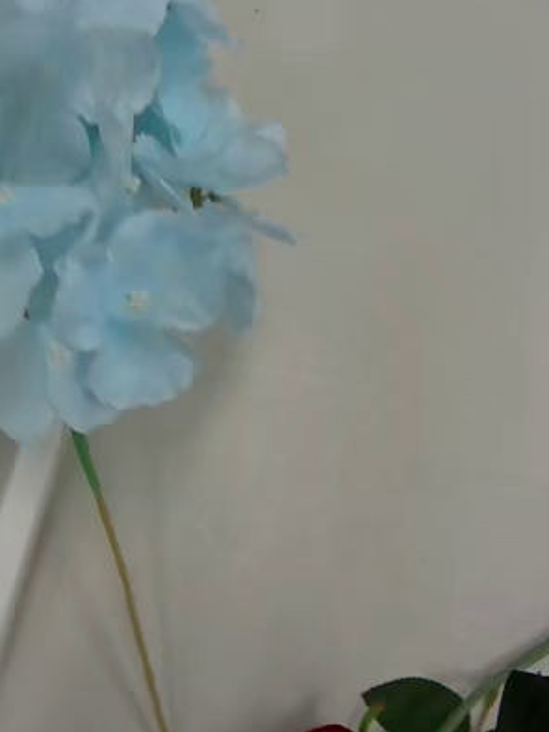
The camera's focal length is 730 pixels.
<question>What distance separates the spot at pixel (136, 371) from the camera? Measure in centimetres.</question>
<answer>18.8 cm.</answer>
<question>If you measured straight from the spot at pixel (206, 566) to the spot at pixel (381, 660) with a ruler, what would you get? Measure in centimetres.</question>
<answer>9.9 cm.</answer>
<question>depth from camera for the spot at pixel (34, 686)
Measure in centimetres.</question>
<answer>28.0 cm.</answer>
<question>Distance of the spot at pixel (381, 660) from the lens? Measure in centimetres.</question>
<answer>34.5 cm.</answer>
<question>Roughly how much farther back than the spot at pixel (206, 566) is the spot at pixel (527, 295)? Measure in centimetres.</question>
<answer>8.1 cm.</answer>
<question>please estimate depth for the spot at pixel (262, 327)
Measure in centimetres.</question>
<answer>32.7 cm.</answer>
